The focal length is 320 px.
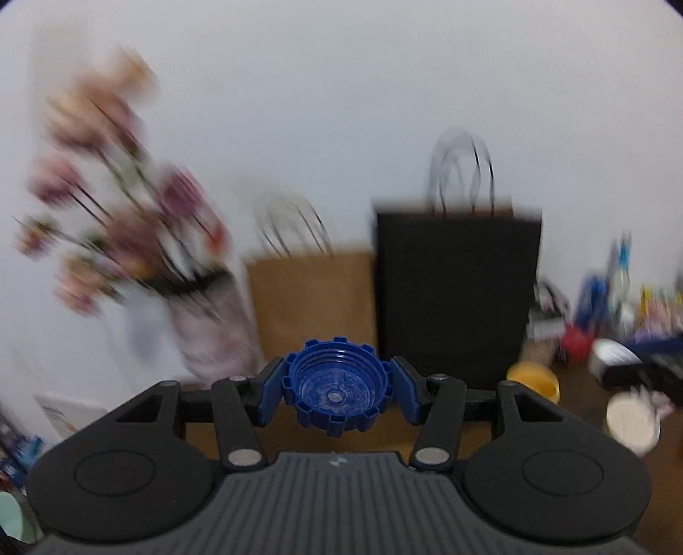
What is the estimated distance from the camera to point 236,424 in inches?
2.87

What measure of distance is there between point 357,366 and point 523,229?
0.39m

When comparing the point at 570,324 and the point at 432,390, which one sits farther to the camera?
the point at 570,324

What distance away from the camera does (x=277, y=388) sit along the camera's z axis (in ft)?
0.41

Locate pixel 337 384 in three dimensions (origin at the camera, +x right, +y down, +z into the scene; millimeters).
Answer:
(-2, 50, 144)

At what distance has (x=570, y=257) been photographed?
1.841 ft

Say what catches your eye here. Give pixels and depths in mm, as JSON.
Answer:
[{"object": "blue cap", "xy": [337, 387], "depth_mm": 142}]

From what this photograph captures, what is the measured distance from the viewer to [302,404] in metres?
0.13

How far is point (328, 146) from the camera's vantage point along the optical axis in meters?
0.47

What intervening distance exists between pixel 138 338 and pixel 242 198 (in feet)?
1.33

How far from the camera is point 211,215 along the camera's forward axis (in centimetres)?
30.9

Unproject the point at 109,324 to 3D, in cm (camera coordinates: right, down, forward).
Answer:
(-53.0, 10.4, 58.7)

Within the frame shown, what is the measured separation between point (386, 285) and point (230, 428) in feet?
1.29

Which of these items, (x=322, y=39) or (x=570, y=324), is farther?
(x=570, y=324)

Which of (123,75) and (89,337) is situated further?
(89,337)

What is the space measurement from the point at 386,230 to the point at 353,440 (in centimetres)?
29.5

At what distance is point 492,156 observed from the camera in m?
0.48

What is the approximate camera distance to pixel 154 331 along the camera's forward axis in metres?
0.60
